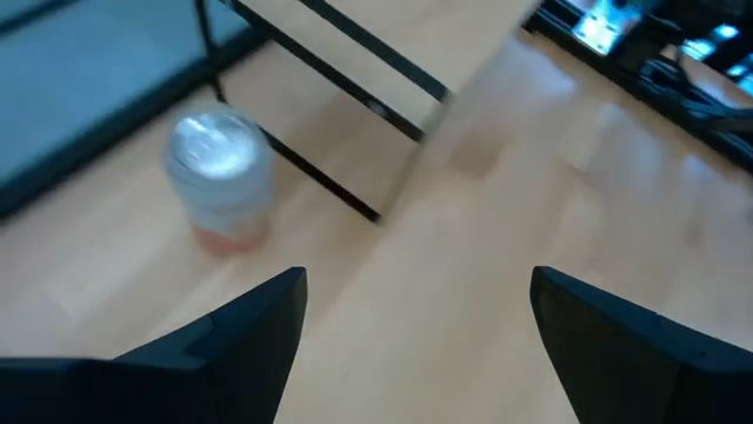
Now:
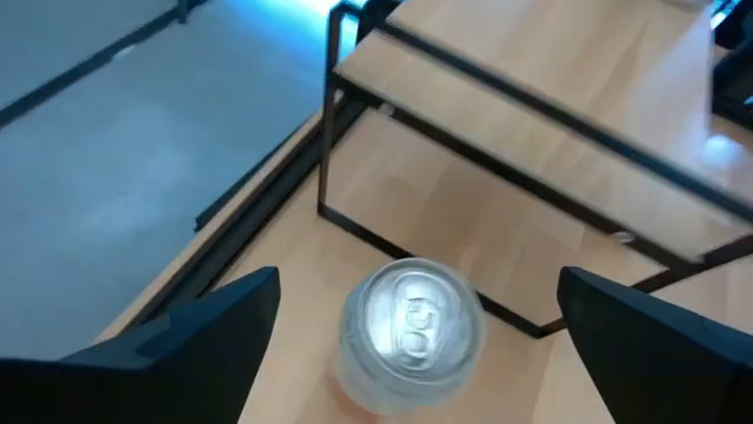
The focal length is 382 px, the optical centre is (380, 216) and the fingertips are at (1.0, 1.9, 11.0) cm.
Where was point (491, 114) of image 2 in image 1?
[298, 16]
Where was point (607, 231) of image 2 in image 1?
[365, 103]
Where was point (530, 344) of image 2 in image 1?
[371, 229]
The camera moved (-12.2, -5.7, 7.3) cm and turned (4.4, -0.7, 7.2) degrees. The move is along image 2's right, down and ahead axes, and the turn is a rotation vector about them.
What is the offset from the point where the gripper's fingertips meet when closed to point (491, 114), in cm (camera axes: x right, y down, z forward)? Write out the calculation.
Match in image 1: (298, 16)
Lens distortion: small
Corrected for the turn = (298, 16) rotated by (-4.4, 0.7, -7.2) degrees = (284, 63)
Parallax in x = 284 - 491 = -207 px
Pixels from centre = 284 - 380 = -96 px
Depth = (focal length × move right - pixels from centre × move ahead) / parallax = (382 × (-12.2) - (-96) × 7.3) / (-207) = (-4660.4 - (-700.8)) / (-207) = -3959.6 / (-207) = 19.1 cm
Right of the camera = (x - centre x) × depth / focal length = (491 - 380) × 19.1 / 382 = 5.6 cm
Down from the camera = (y - centre y) × depth / focal length = (114 - 216) × 19.1 / 382 = -5.1 cm
From the fingertips = (right, down, depth) - fingertips = (5.6, -5.1, 19.1) - (1.0, 1.9, 11.0) = (4.6, -7.0, 8.1) cm
Between the fingers? no
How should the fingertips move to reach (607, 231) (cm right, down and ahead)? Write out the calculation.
Match in image 1: (365, 103)
Lens distortion: small
Corrected for the turn = (365, 103) rotated by (-4.4, 0.7, -7.2) degrees = (358, 137)
Parallax in x = 358 - 607 = -249 px
Pixels from centre = 358 - 380 = -22 px
Depth = (focal length × move right - pixels from centre × move ahead) / parallax = (382 × (-12.2) - (-22) × 7.3) / (-249) = (-4660.4 - (-160.6)) / (-249) = -4499.8 / (-249) = 18.1 cm
Right of the camera = (x - centre x) × depth / focal length = (607 - 380) × 18.1 / 382 = 10.8 cm
Down from the camera = (y - centre y) × depth / focal length = (231 - 216) × 18.1 / 382 = 0.7 cm
From the fingertips = (right, down, depth) - fingertips = (10.8, 0.7, 18.1) - (1.0, 1.9, 11.0) = (9.8, -1.2, 7.1) cm
Between the fingers? no
